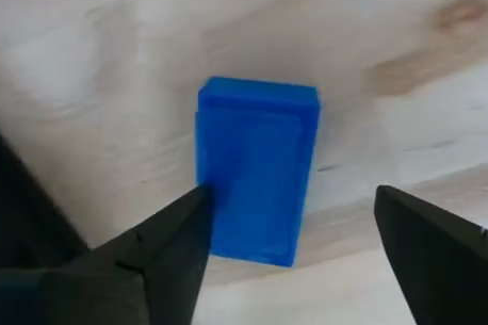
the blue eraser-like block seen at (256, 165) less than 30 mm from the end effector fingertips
Yes

